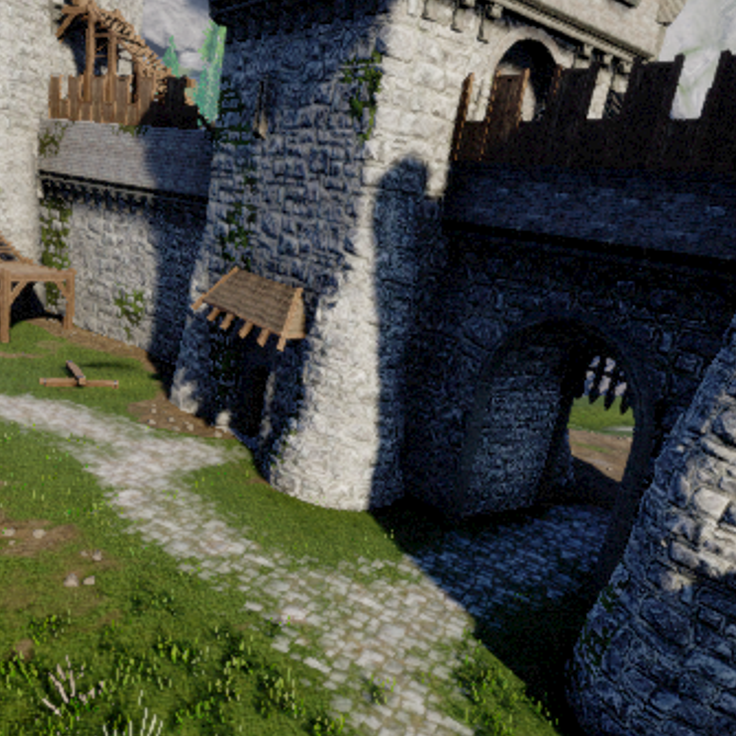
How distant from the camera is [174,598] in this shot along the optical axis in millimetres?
14105

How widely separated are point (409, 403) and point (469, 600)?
23.7 ft

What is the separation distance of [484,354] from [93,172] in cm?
2340

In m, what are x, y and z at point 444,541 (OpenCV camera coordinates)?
(2.09, 4.86, 19.30)

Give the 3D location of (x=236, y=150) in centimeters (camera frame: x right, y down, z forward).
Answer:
(-462, -741, 2471)

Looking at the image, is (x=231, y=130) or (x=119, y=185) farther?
(x=119, y=185)

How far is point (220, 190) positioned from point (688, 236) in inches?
639

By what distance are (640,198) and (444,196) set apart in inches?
236

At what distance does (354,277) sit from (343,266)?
50cm

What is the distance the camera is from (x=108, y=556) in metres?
15.2

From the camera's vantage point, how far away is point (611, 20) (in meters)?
22.1

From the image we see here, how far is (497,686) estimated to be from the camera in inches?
521

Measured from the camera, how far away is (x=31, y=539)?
1537 cm

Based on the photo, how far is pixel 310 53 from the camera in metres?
21.1

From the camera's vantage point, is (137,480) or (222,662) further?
(137,480)

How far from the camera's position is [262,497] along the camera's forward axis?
64.0 feet

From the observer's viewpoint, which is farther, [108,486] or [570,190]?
[108,486]

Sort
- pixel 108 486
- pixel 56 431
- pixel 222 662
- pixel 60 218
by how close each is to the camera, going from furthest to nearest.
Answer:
pixel 60 218 > pixel 56 431 > pixel 108 486 > pixel 222 662

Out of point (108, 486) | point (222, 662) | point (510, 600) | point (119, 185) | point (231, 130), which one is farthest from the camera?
point (119, 185)

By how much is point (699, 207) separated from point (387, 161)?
25.4ft

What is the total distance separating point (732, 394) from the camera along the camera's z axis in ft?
37.1

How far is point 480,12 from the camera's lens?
19.7 meters

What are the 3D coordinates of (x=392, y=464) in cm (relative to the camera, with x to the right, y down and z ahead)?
(69, 300, 2128)
